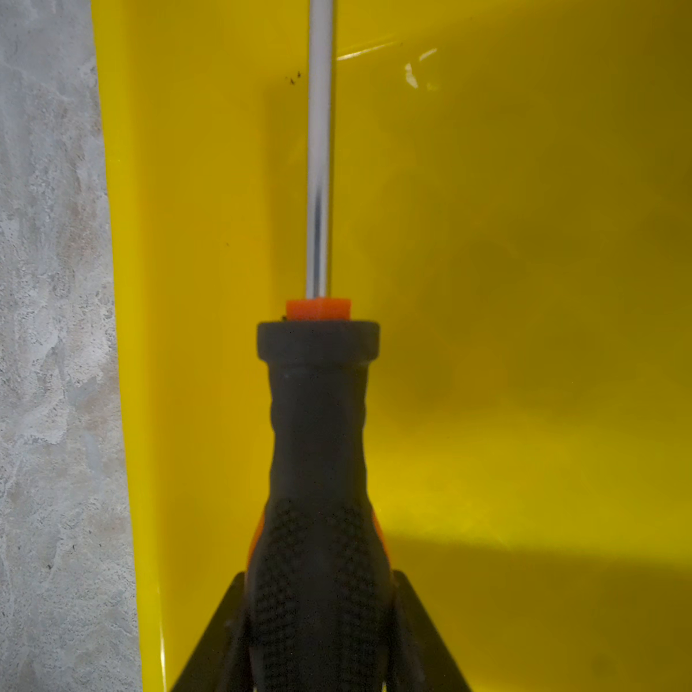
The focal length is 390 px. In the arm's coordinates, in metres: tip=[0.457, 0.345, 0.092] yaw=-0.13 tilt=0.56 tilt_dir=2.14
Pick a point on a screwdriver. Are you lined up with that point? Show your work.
Screwdriver: at (320, 623)
Spot straight below the gripper: (320, 589)
Error right in the image ≈ 0.010 m
Error up in the image ≈ 0.008 m (measured parallel to the ground, though from here the point appears below the landing spot)
Image right, in the arm's axes = (cos(yaw), sin(yaw)) = (cos(-0.13), sin(-0.13)) = (0.992, -0.130)
Image up, in the arm's axes = (-sin(yaw), cos(yaw)) = (0.130, 0.992)
Move = error right · image right + error up · image up = 0.010 · (0.992, -0.130) + 0.008 · (0.130, 0.992) = (0.011, 0.007) m
Target = tip + move = (0.457, 0.345) + (0.011, 0.007) = (0.468, 0.352) m
Distance to move = √(0.011² + 0.007²) = 0.013 m
Lined up (within 0.02 m)? 0.013 < 0.02, so yes
